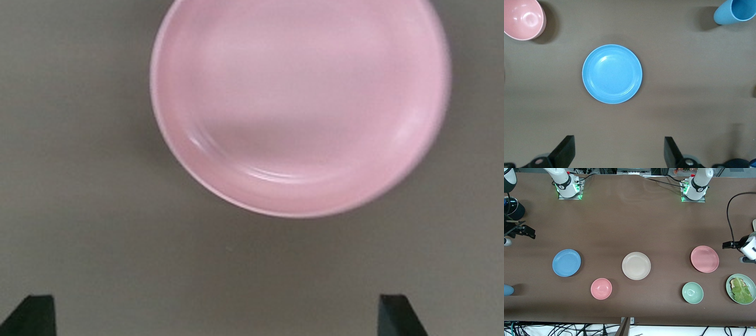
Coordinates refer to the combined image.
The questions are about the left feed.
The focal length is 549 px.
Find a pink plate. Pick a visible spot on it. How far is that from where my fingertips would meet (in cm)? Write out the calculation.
Where the fingertips would meet: at (218, 307), depth ≈ 16.4 cm
Pink plate: at (300, 75), depth ≈ 38.9 cm
Forward = object depth - fingertip depth = 38.9 - 16.4 = 22.5 cm
Right of the fingertips ≈ 4.4 cm
Down from the fingertips ≈ -8.0 cm
Straight-line distance = √(forward² + right² + down²) = √(22.5² + 4.4² + (-8.0)²) = 24.3 cm
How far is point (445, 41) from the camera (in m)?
0.38
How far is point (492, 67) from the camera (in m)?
0.39
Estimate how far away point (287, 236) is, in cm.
43.6
